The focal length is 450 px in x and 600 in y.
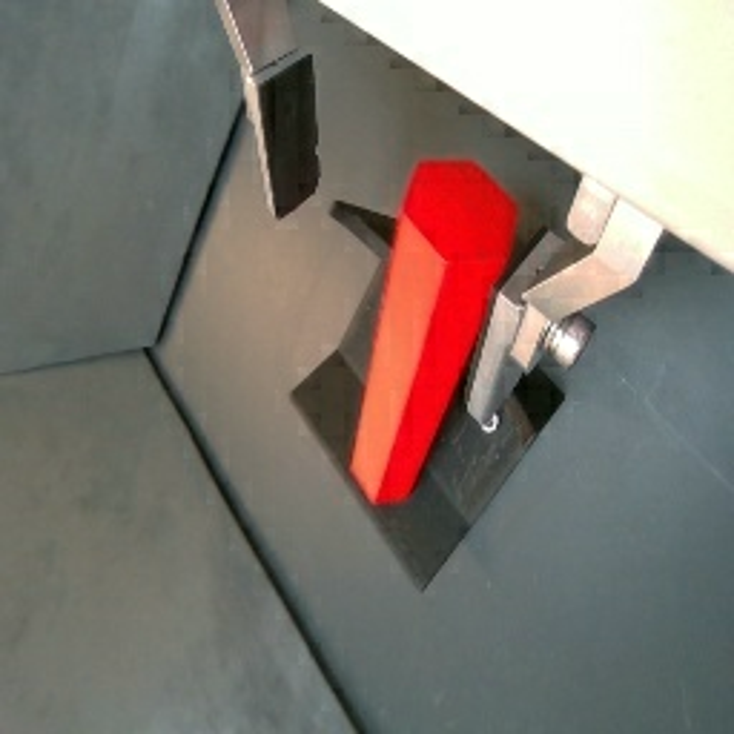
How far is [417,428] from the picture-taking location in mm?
206

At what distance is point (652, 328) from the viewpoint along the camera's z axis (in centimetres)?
21.1

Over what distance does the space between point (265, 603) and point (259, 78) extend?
0.957ft

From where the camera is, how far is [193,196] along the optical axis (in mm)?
358

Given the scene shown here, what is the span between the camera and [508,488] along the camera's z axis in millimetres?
253

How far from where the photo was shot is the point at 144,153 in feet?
1.123

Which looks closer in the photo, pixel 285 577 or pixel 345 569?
pixel 345 569

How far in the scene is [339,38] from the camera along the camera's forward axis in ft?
0.952

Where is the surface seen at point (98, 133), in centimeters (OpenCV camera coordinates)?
(-19.6, -13.2, 33.4)

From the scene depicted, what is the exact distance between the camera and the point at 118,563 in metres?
0.353

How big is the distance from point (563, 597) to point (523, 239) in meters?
0.147

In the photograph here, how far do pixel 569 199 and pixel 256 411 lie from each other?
245mm

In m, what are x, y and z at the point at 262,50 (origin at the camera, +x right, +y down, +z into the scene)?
(-0.029, -0.072, 0.135)

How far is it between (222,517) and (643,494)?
11.64 inches

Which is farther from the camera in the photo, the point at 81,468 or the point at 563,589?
the point at 81,468

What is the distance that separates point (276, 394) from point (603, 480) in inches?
8.74

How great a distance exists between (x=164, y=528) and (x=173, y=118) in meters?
0.241

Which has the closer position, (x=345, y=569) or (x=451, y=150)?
(x=451, y=150)

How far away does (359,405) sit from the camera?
0.286 meters

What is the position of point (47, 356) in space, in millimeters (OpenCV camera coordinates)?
(-289, -7, 411)

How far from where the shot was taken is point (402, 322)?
0.541 ft

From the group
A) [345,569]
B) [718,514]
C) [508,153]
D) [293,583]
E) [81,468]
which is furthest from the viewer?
[81,468]

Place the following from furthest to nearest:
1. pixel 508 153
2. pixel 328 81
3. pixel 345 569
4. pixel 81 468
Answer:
pixel 81 468
pixel 345 569
pixel 328 81
pixel 508 153
